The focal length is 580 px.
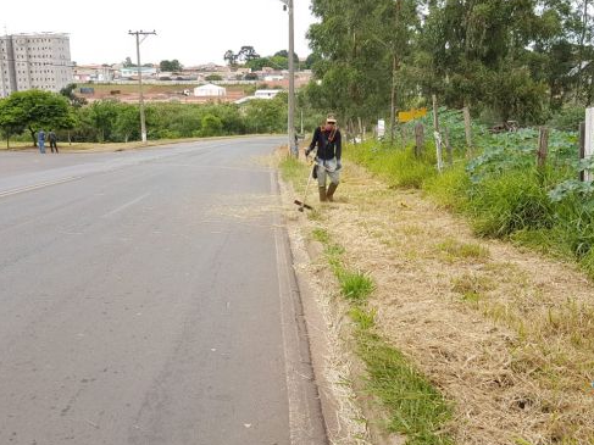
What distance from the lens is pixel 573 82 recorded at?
4191cm

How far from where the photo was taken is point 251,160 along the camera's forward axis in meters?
26.0

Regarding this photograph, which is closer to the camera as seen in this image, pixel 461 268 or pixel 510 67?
pixel 461 268

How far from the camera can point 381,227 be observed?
27.4 ft

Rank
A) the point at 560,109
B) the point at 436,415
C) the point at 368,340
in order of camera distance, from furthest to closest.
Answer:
the point at 560,109
the point at 368,340
the point at 436,415

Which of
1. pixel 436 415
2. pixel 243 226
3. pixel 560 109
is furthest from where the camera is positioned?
pixel 560 109

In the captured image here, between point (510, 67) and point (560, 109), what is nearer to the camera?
point (510, 67)

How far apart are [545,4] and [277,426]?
39378mm

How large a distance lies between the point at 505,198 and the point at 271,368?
4742 mm

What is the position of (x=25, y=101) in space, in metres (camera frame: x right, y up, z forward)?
(-17.89, 7.95, 37.01)

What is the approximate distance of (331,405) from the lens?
11.9ft

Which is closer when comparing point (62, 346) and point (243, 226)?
point (62, 346)

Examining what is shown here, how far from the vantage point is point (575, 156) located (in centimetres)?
794

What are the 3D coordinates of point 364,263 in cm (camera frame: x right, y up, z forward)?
(73, -46, 643)

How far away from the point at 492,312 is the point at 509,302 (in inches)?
13.2

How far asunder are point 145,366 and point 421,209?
6.65 m

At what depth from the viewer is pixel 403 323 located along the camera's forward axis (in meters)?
4.59

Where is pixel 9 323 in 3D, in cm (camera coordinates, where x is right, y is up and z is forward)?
(-241, -85, 470)

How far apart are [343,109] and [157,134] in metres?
46.6

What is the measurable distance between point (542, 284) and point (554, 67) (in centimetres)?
4003

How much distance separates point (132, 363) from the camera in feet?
13.3

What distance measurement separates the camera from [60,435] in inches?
123

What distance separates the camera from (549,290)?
5252 millimetres
